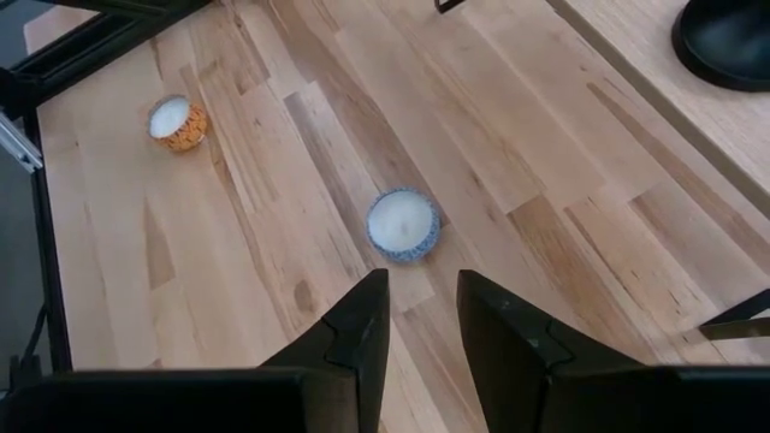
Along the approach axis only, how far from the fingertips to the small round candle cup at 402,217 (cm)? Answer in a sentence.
Measured along the approach axis, the fingertips are short of the small round candle cup at 402,217 by 22.1 centimeters.
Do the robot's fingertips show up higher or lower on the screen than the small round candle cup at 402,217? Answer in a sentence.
In the picture, the robot's fingertips appear lower than the small round candle cup at 402,217.
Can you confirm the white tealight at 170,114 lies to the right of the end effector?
Nope
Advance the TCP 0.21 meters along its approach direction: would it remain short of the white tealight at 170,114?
Yep
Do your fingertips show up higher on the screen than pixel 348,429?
Yep.
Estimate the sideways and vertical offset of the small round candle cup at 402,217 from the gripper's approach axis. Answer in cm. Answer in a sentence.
The in-plane displacement from the gripper axis to the small round candle cup at 402,217 amounts to 0.3 centimeters left and 6.3 centimeters down.
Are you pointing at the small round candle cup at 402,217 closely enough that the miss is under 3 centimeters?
Nope
